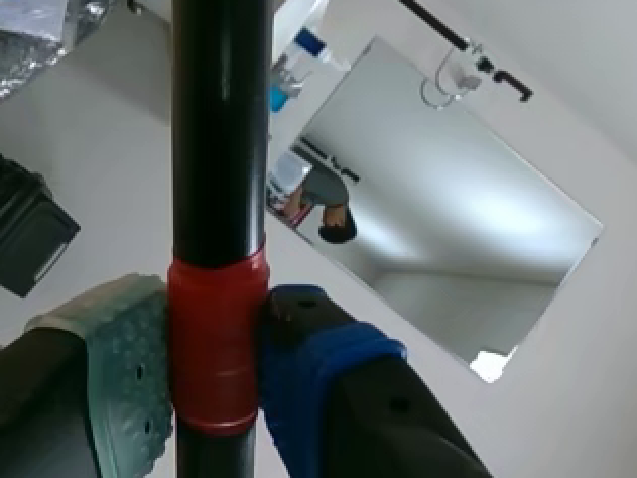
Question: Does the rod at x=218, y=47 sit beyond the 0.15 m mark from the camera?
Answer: no

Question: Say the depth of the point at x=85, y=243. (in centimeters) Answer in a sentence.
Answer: Looking through the camera, the point at x=85, y=243 is about 221.5 cm away.

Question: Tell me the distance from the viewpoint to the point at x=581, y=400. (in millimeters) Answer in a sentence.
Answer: Measured from the camera, the point at x=581, y=400 is 2435 mm away.

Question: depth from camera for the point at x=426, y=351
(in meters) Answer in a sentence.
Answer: The distance from the camera to the point at x=426, y=351 is 2.379 m.

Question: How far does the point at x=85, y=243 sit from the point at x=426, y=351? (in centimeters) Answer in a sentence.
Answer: The actual distance between the point at x=426, y=351 and the point at x=85, y=243 is close to 105.0 cm.

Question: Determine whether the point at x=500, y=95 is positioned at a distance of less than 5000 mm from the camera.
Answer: yes

